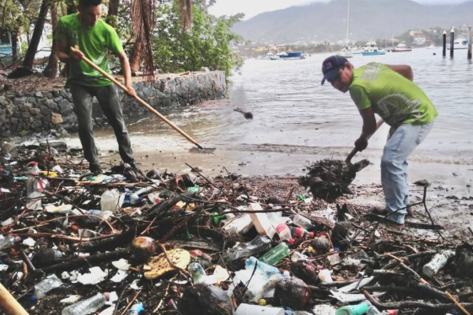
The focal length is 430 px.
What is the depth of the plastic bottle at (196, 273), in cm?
249.6
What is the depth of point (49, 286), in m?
2.420
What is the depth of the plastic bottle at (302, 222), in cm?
336.3
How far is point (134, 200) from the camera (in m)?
3.840
